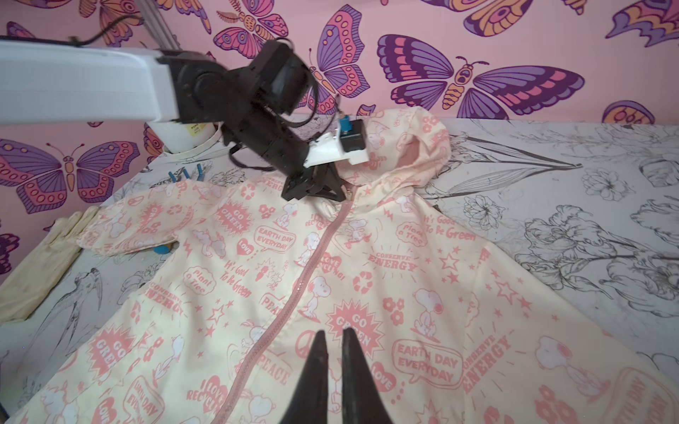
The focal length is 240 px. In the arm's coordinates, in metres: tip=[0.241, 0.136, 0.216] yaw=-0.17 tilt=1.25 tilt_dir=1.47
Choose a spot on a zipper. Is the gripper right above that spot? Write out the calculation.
Zipper: at (293, 300)
Spot straight below the gripper: (335, 344)
Error right in the image ≈ -0.101 m
Error up in the image ≈ 0.114 m
Image right, in the arm's axes = (cos(yaw), sin(yaw)) = (cos(-0.17), sin(-0.17)) = (0.986, -0.169)
Image up, in the arm's axes = (-sin(yaw), cos(yaw)) = (0.169, 0.986)
Move = error right × image right + error up × image up = -0.101 × (0.986, -0.169) + 0.114 × (0.169, 0.986) = (-0.080, 0.129) m
Target = tip + move = (0.241, 0.136) + (-0.080, 0.129) = (0.161, 0.265) m
Length of the move = √((-0.080)² + 0.129²) = 0.152 m
Lined up (within 0.02 m)? 0.152 ≥ 0.02, so no
